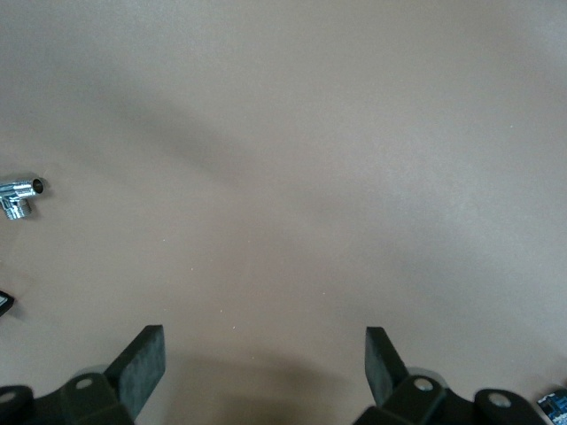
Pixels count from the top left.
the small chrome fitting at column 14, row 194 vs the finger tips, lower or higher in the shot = higher
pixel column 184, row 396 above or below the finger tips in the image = below
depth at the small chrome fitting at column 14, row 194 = 319 mm
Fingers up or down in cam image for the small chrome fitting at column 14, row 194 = up
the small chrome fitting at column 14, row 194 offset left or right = 245 mm to the left
